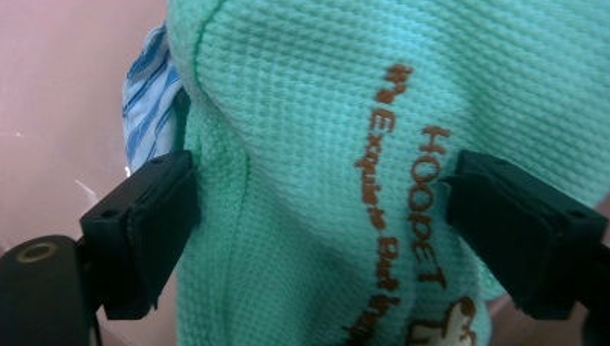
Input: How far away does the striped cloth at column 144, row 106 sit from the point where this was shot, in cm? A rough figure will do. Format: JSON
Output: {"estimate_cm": 10}
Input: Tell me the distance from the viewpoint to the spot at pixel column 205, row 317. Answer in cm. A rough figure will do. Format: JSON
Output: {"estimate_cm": 10}
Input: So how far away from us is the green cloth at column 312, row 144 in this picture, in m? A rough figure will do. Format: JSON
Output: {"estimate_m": 0.09}
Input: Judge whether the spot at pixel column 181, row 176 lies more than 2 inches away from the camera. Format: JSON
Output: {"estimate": true}
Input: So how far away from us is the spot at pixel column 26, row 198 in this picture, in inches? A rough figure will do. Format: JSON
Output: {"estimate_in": 5}
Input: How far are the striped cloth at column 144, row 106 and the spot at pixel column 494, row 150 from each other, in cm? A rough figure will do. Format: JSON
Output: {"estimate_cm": 10}
